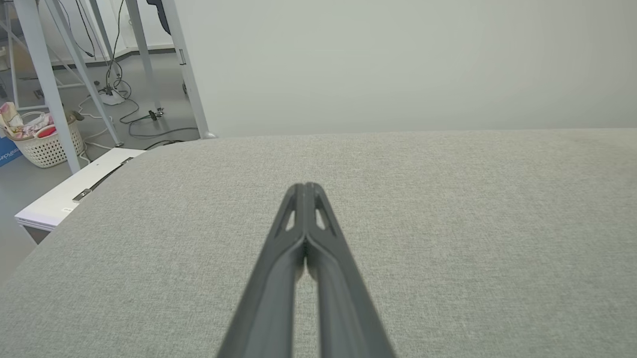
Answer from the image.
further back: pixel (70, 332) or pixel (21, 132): pixel (21, 132)
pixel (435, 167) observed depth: 37.3 centimetres
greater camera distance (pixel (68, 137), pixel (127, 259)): pixel (68, 137)
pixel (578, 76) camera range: 61.2 centimetres
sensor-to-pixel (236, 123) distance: 74.0 centimetres
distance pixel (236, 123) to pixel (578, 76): 75.5 centimetres
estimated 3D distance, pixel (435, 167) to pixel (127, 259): 36.2 centimetres
